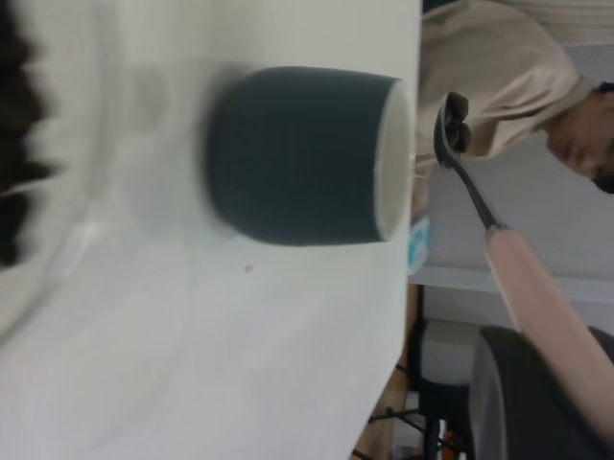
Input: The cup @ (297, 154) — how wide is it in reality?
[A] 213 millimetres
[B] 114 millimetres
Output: [B] 114 millimetres
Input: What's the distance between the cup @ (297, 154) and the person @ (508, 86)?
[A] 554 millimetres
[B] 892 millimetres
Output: [B] 892 millimetres
